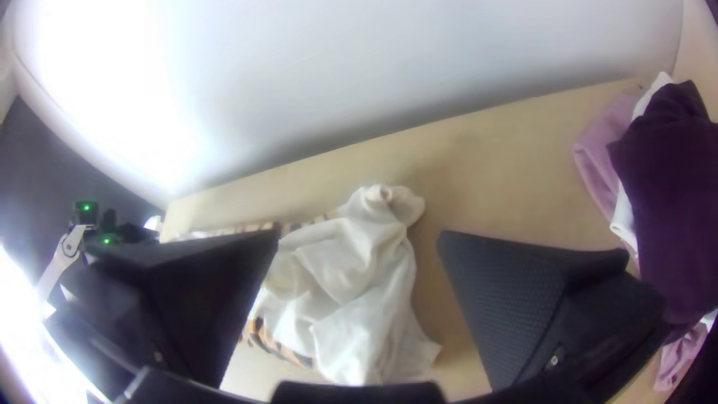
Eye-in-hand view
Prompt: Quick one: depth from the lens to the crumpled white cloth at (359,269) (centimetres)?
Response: Roughly 20.8 centimetres from the viewpoint.

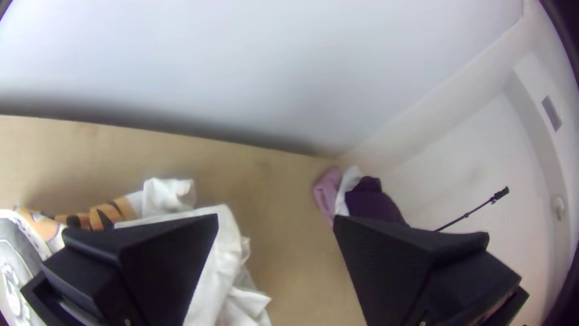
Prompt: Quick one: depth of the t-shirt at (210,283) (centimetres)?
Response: Roughly 16.5 centimetres from the viewpoint.

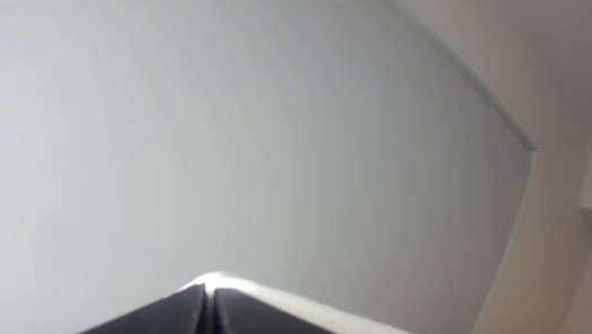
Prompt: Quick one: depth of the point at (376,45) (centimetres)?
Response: Roughly 94.8 centimetres from the viewpoint.

